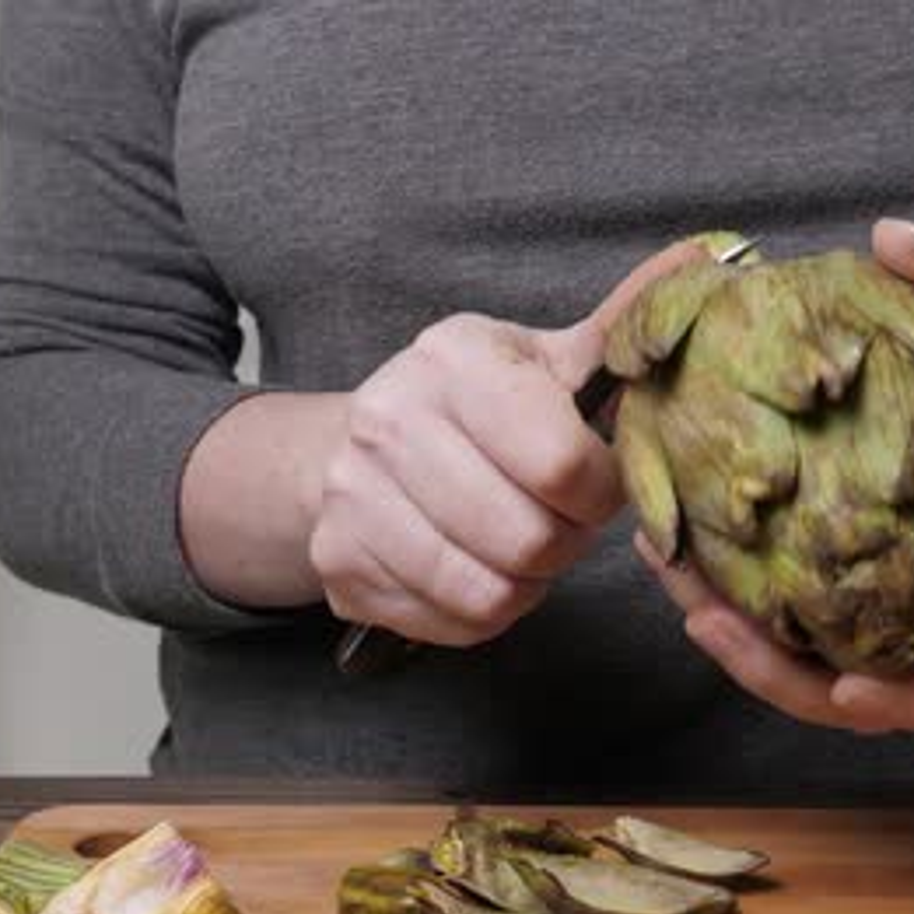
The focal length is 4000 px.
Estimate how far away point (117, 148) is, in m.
1.221
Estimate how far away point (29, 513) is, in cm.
118.4
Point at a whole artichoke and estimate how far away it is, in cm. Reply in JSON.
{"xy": [821, 453], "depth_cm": 89.6}
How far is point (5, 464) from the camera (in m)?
1.192
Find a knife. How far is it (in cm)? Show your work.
Position in the image: (393, 646)
Edge pixels: (348, 677), (744, 239)
Apparent span = √((744 - 348)² + (677 - 239)²) = 590 px
Real span ≈ 16.4 cm
Distance = focal length × real span / apparent span = 4000 × 16.4 / 590 = 111.2 cm
